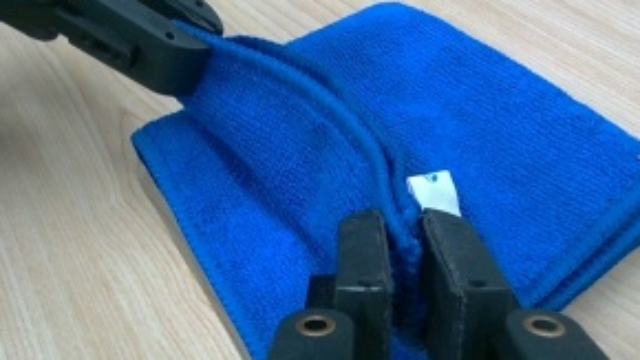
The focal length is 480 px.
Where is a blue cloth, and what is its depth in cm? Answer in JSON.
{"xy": [385, 100], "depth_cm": 18.9}
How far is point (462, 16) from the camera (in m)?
0.251
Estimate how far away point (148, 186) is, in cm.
19.6
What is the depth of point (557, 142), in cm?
16.4
